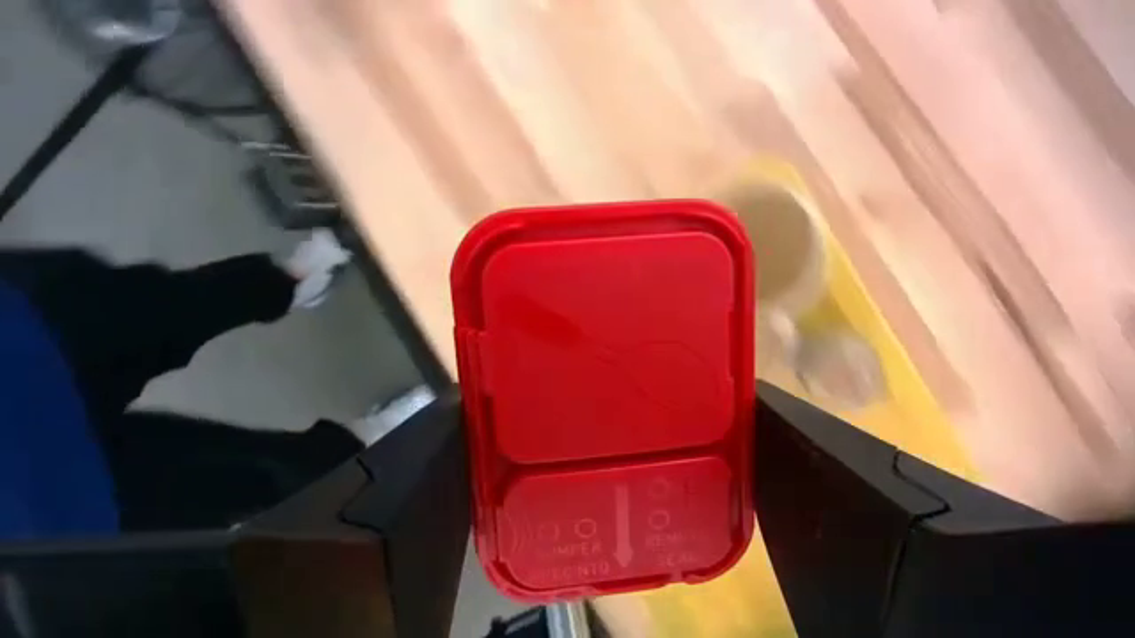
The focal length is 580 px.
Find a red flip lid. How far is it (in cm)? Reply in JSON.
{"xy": [603, 399], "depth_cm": 8.9}
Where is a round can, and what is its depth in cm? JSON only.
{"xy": [779, 231], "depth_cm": 23.4}
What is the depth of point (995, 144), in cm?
30.1
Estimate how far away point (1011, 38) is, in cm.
29.3
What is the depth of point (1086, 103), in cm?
28.7
